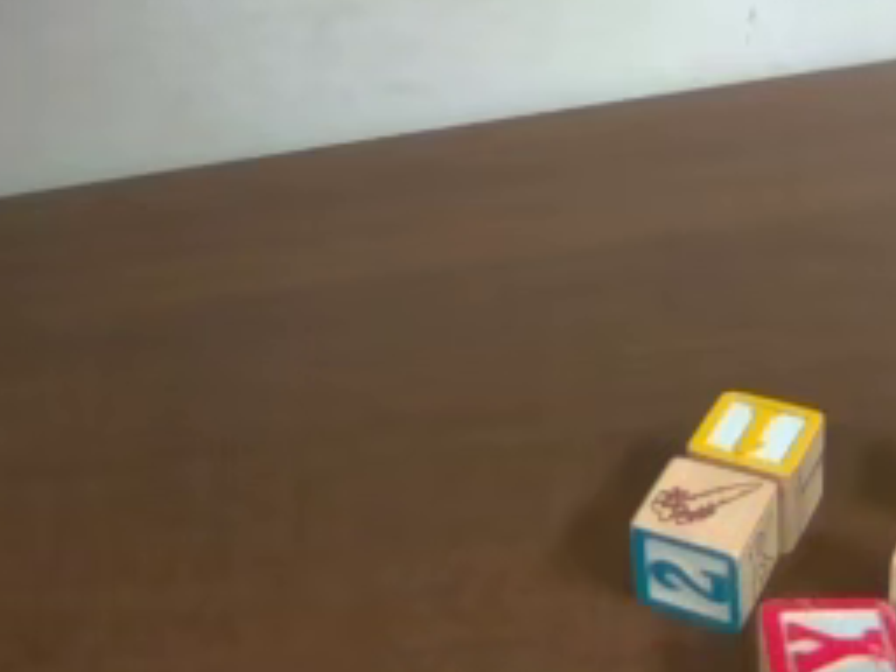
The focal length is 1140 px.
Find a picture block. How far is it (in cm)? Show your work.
Location: (757, 439)
Endpoints: (721, 398), (818, 499)
Span in the image = √((818 - 721)² + (499 - 398)²) = 140 px
Physical span ≈ 3.8 cm
Depth = focal length · physical span / span in the image = 1140 · 3.8 / 140 = 30.9 cm
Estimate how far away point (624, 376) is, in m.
0.406
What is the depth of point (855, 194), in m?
0.482
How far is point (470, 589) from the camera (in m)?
0.332
